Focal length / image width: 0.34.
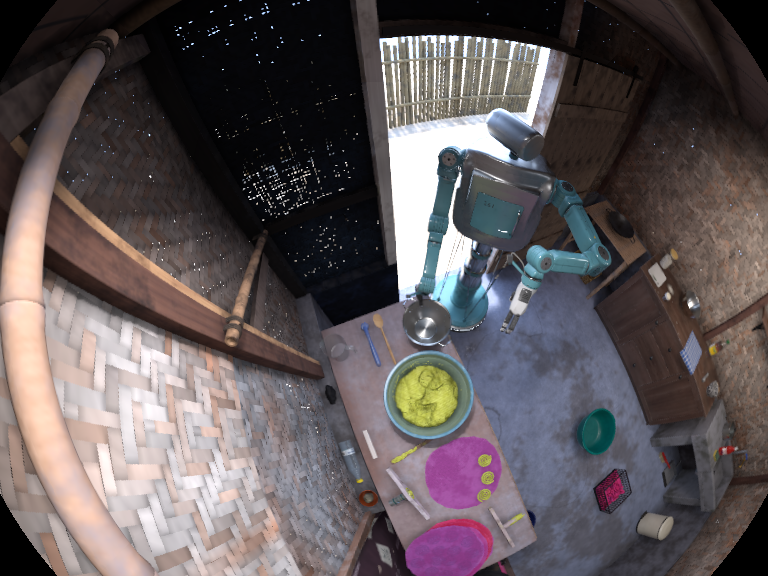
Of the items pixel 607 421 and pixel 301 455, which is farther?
pixel 607 421

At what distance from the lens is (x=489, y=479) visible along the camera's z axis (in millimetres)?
954

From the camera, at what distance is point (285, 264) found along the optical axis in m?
1.271

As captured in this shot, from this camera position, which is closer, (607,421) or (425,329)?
(425,329)

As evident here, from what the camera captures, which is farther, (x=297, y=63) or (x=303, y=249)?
(x=303, y=249)

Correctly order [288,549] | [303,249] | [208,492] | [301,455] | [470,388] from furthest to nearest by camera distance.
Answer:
[303,249]
[470,388]
[301,455]
[288,549]
[208,492]

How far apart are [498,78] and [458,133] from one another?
1.485 m

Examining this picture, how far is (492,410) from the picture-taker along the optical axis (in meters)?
1.777

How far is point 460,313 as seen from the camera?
189.7 centimetres

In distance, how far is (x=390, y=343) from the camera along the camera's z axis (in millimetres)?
1338

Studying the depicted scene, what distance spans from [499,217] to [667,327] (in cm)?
186.1

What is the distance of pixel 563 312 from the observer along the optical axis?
6.832ft

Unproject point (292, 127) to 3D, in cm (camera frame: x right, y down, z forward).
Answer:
(-31.7, -55.7, 75.5)

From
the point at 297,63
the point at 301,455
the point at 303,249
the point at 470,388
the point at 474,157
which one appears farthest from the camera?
the point at 303,249

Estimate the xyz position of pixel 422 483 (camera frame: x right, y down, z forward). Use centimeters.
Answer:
(18.2, 92.2, 99.1)

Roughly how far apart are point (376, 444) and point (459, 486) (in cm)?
46.2

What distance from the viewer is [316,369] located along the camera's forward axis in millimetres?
1206

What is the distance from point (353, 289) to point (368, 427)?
88.4 cm

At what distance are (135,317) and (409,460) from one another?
1203 millimetres

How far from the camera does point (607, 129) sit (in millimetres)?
1064

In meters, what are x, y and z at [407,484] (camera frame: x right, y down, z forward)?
(0.111, 0.927, 0.995)

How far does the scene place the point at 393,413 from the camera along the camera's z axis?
105.3 centimetres

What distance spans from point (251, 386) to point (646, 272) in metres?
2.571
